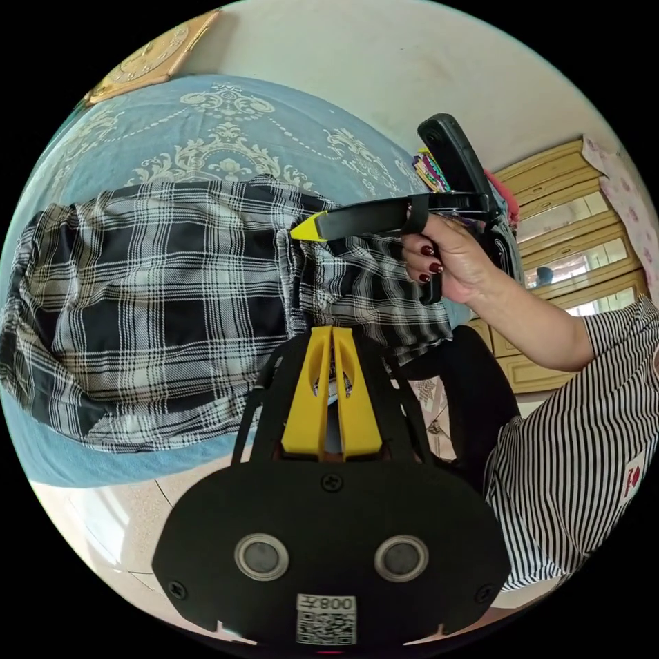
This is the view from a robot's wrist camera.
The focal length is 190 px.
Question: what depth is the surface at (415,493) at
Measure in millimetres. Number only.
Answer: 41

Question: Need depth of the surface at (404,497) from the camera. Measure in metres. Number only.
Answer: 0.04

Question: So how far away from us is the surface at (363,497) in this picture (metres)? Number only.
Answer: 0.04

